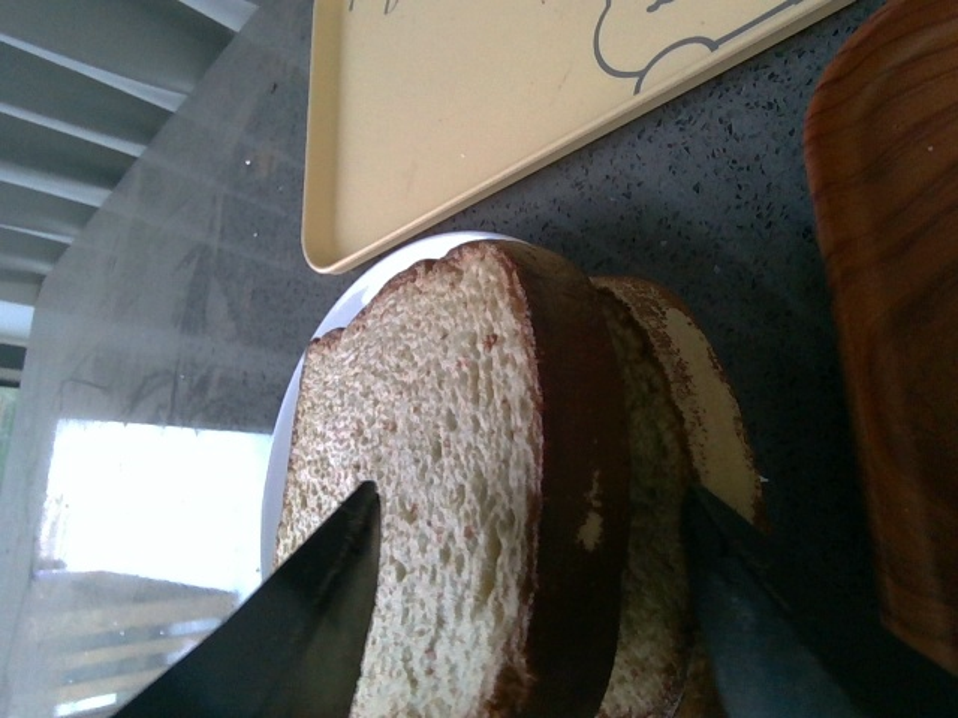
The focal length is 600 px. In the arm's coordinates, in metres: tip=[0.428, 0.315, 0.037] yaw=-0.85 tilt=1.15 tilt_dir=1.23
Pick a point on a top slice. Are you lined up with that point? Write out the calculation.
Top slice: pixel (434, 479)
Where the gripper would land, going straight down: (526, 499)
Offset right in the picture: about -0.022 m
Offset up in the picture: about 0.006 m
Picture right, in the arm's axes = (cos(yaw), sin(yaw)) = (cos(-0.85), sin(-0.85)) = (0.660, -0.751)
Picture up, in the arm's axes = (-sin(yaw), cos(yaw)) = (0.751, 0.660)
Move = offset right * picture right + offset up * picture up = -0.022 * (0.660, -0.751) + 0.006 * (0.751, 0.660) = (-0.010, 0.020) m
Goal = tip + move = (0.428, 0.315) + (-0.010, 0.020) = (0.418, 0.335) m
Length of the move = sqrt((-0.010)^2 + 0.020^2) = 0.022 m
Lined up (within 0.02 m)? 0.022 >= 0.02, so no
